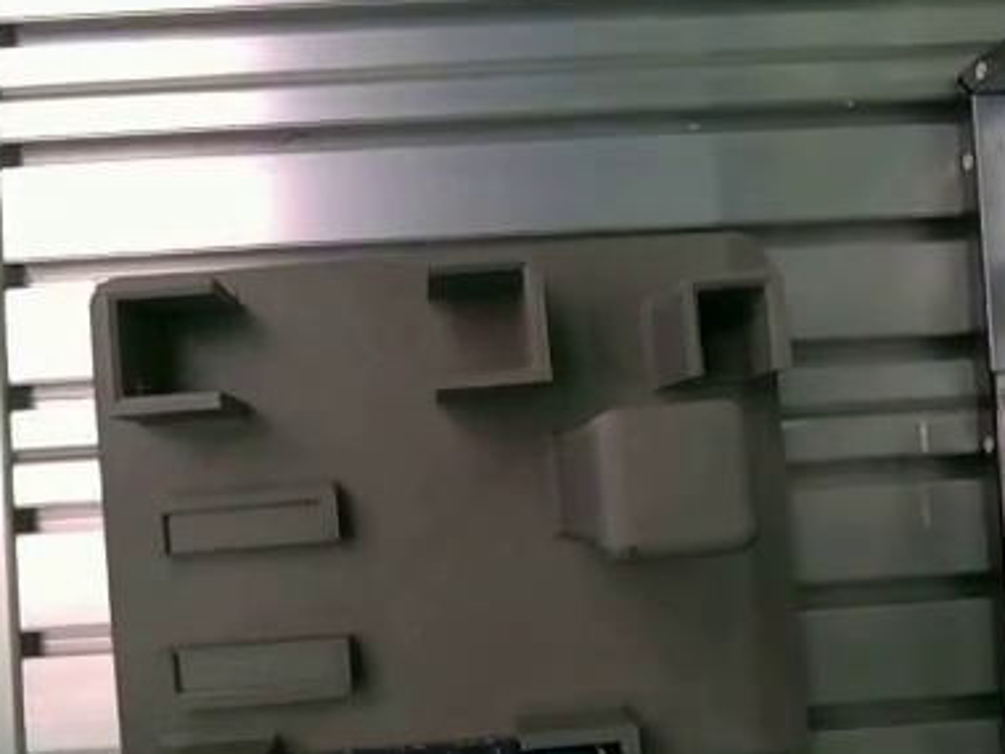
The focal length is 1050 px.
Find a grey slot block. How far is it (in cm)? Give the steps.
Position in the image: (654, 485)
Edge pixels: (647, 404), (660, 557)
Size in the image = sqrt((660 - 647)^2 + (557 - 404)^2) = 154 px
Physical size ≈ 2.9 cm
Depth = focal length * physical size / size in the image = 1050 * 2.9 / 154 = 19.8 cm
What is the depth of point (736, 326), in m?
0.32
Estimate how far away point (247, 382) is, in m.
0.33
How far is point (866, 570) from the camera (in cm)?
34.1
